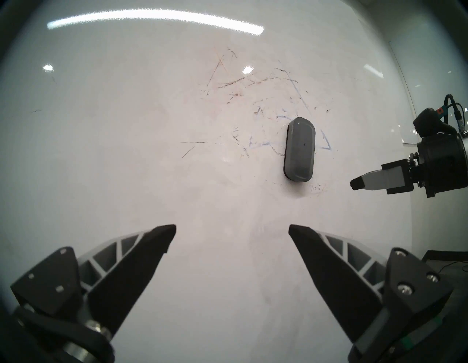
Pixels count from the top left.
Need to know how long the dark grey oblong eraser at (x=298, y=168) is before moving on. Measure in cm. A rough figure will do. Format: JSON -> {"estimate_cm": 12}
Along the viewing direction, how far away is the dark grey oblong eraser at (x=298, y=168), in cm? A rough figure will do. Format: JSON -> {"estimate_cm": 32}
